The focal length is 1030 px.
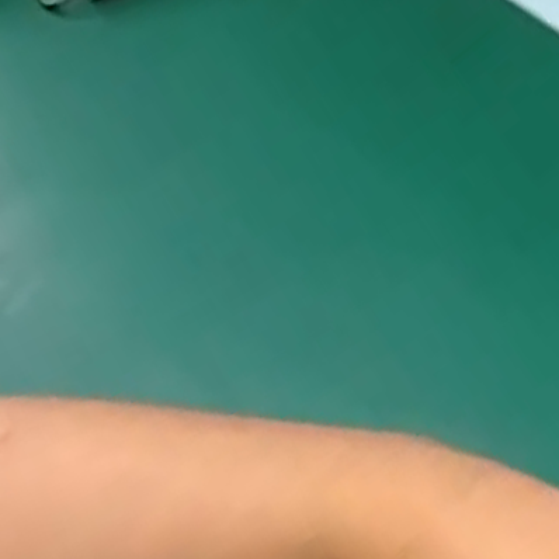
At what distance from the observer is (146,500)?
0.965 ft

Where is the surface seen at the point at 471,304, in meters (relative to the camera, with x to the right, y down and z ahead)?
(0.134, 0.017, 0.722)

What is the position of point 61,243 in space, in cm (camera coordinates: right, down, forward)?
(-13.8, -2.4, 66.3)

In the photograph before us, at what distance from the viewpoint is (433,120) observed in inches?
26.52

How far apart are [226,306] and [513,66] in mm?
254

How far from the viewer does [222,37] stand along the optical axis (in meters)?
0.621

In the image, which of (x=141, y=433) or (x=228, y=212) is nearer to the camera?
(x=141, y=433)

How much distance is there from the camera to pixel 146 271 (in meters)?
0.700

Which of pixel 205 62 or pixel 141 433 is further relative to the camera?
pixel 205 62

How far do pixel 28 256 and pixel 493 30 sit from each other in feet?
1.067

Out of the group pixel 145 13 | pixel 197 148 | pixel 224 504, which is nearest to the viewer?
pixel 224 504

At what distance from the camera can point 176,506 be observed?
0.294 m

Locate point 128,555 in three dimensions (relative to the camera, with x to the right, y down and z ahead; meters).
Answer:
(-0.041, 0.074, 0.293)

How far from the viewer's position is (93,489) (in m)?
0.295

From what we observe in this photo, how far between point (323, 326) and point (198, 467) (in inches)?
17.16

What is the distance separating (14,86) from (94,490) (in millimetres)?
353

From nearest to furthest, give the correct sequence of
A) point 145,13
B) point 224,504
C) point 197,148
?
point 224,504
point 145,13
point 197,148

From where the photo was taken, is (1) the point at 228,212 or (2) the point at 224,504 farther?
(1) the point at 228,212

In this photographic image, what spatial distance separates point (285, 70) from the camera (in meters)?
0.649

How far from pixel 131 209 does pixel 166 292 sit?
0.069 meters

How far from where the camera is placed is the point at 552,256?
68.8 cm

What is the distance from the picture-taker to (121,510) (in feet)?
0.963

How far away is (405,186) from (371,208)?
2.9 centimetres
